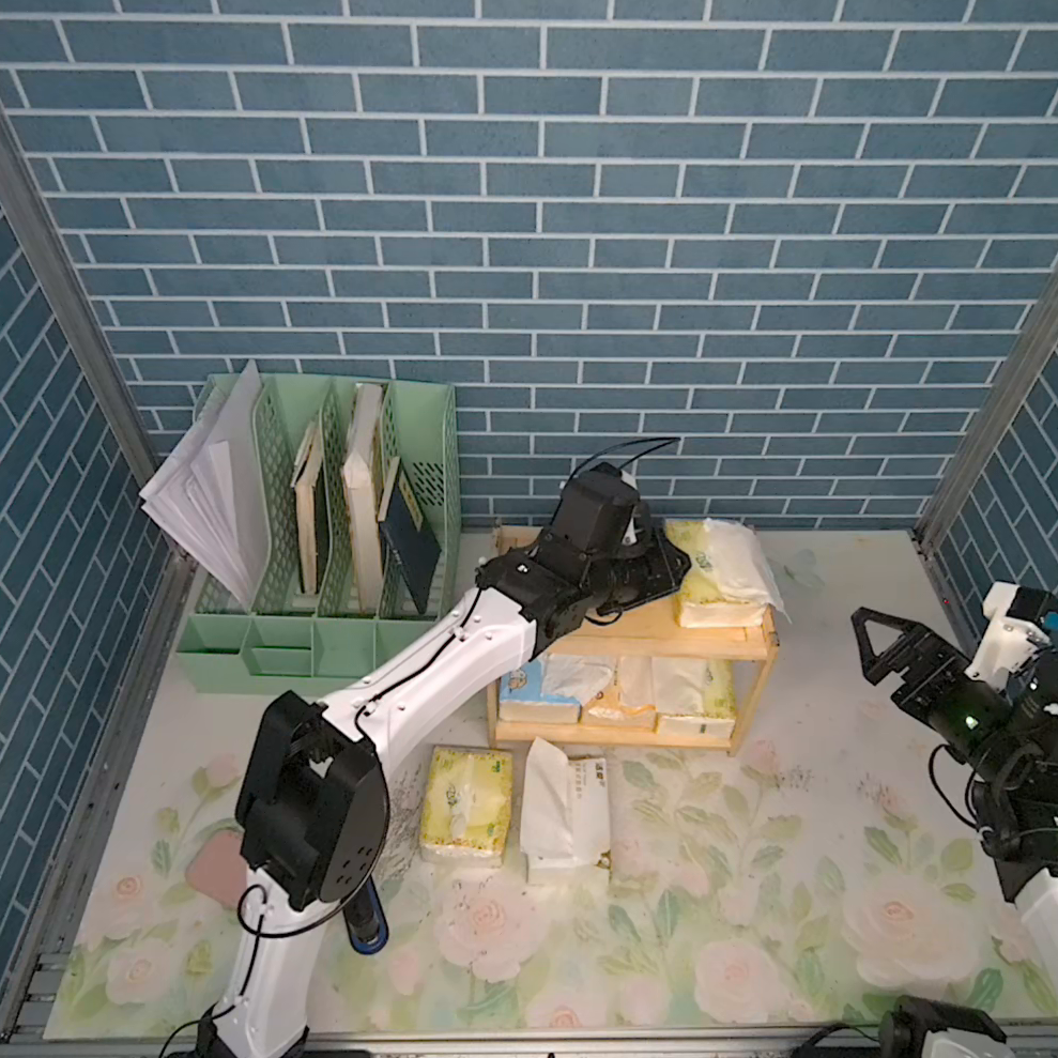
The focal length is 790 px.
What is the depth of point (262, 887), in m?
0.555
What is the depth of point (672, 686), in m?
0.979
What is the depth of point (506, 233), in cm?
91.1
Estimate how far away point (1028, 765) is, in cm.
57.0
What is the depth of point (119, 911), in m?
0.874
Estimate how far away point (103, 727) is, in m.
1.067
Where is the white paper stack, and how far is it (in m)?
(211, 504), 0.929 m
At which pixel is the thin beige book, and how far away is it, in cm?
(308, 470), 101.3 cm
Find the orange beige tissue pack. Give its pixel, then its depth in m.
(609, 706), 0.960 m
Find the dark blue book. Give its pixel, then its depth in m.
(407, 529), 1.107 m
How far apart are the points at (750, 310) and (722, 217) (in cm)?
12.8
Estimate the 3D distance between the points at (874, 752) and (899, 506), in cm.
44.5
